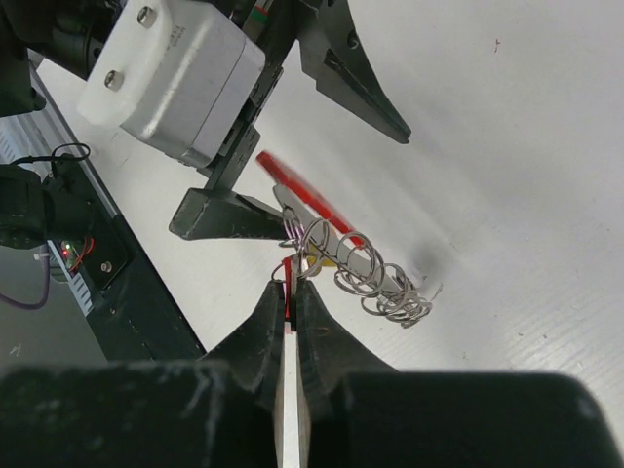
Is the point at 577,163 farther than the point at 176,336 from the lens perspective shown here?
No

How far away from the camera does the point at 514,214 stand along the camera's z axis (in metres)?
0.348

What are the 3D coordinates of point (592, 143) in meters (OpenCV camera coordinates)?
(0.215, -0.069, 0.330)

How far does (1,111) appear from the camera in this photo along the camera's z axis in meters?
0.210

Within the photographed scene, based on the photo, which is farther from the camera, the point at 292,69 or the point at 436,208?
the point at 292,69

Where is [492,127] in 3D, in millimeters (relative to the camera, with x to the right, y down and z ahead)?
(152, -90, 359)

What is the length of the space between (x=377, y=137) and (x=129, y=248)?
33.3cm

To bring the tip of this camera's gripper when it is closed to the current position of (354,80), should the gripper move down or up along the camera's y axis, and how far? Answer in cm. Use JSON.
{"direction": "up", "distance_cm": 9.7}

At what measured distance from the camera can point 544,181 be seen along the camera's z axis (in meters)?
0.341

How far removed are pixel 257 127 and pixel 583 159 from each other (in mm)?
300

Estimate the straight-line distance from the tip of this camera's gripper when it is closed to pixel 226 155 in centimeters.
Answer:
9.7

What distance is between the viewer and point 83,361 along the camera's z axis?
0.544m

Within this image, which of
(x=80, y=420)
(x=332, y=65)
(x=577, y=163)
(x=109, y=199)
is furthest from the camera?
(x=109, y=199)

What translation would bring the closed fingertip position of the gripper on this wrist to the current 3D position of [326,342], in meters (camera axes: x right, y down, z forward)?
(0.010, 0.004, -0.060)

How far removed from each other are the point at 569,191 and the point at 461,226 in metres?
0.084

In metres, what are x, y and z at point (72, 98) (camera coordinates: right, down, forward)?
(-0.340, -0.192, 0.582)

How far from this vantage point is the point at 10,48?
195 millimetres

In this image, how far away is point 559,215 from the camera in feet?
1.100

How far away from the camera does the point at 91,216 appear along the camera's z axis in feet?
1.772

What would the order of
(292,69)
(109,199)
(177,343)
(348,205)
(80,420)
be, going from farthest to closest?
1. (109,199)
2. (177,343)
3. (292,69)
4. (348,205)
5. (80,420)

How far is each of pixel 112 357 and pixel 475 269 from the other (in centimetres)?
44.1

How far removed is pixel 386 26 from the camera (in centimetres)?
40.3

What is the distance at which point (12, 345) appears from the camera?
0.611 m

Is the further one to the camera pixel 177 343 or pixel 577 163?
pixel 177 343

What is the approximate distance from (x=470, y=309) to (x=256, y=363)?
0.317m

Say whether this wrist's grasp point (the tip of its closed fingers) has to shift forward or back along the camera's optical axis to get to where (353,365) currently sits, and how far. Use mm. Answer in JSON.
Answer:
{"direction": "back", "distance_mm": 72}

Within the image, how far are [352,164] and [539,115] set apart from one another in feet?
0.526
